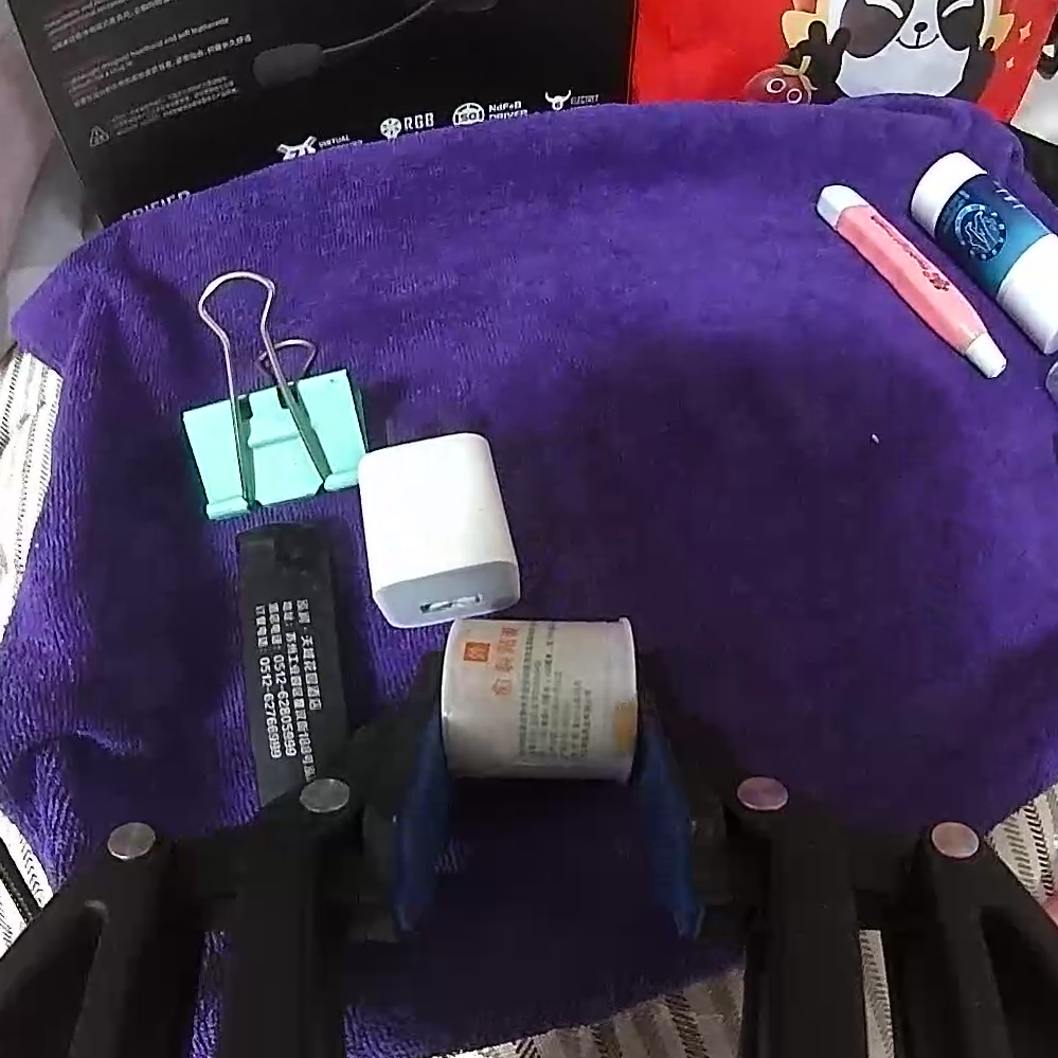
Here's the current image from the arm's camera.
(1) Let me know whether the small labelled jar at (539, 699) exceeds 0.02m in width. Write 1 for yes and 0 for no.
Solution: 1
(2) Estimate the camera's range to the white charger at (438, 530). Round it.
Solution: By my estimate, the white charger at (438, 530) is 0.12m from the camera.
